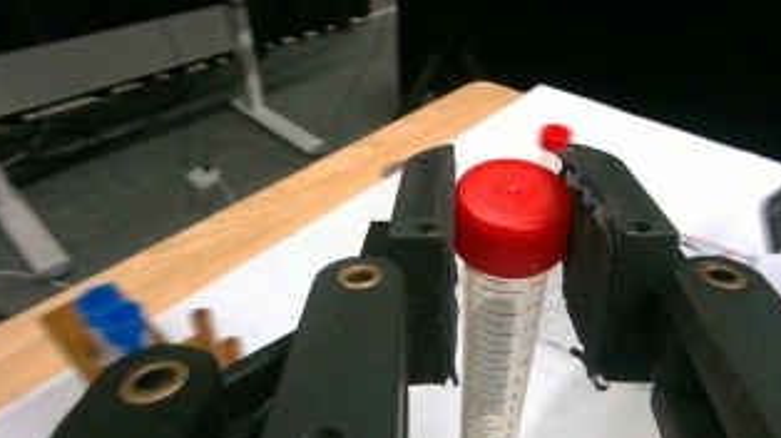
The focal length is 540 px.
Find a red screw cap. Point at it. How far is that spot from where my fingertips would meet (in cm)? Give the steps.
Where the fingertips would meet: at (503, 210), depth ≈ 11.4 cm
Red screw cap: at (511, 195), depth ≈ 8.9 cm
Forward = object depth - fingertip depth = 8.9 - 11.4 = -2.5 cm
Right of the fingertips ≈ -0.1 cm
Down from the fingertips ≈ -0.4 cm
Distance = √(forward² + right² + down²) = √((-2.5)² + (-0.1)² + (-0.4)²) = 2.5 cm
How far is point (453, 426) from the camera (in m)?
0.314
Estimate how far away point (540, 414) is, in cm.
32.4
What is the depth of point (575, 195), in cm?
8.8
